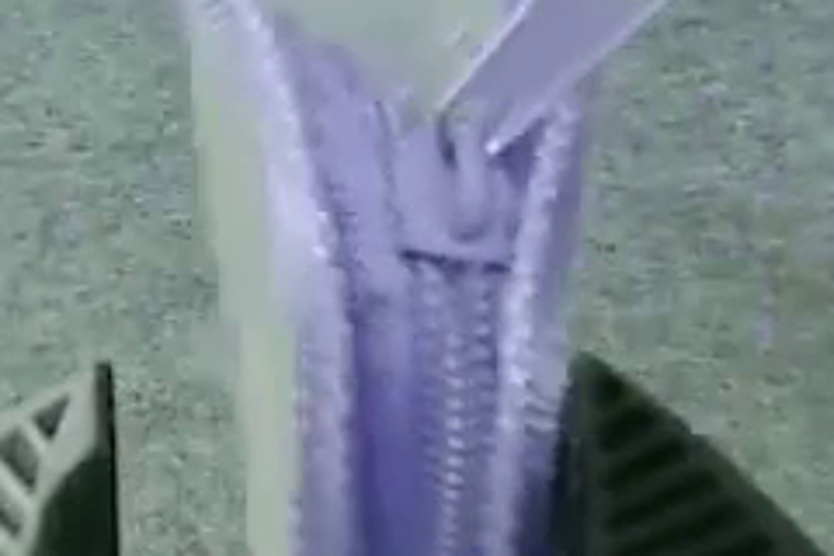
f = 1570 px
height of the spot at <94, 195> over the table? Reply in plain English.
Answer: Measured up from the table, the spot at <94, 195> is at 0.0 centimeters.
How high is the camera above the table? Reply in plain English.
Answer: The lens's height over the table is 28.5 centimeters.
